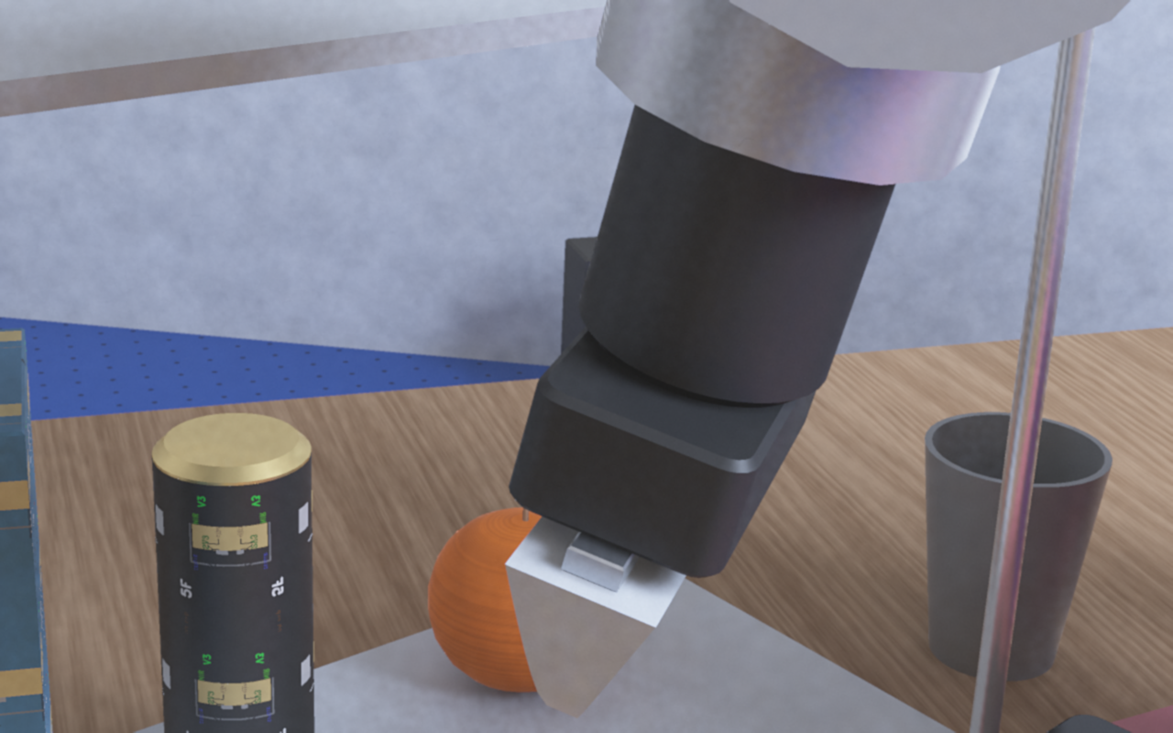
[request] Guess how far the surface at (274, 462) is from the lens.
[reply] about 65 centimetres
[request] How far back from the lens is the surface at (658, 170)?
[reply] about 37 centimetres
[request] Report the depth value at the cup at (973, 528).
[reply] about 79 centimetres
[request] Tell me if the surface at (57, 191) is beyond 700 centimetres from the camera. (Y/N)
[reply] N
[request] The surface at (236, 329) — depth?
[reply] about 323 centimetres
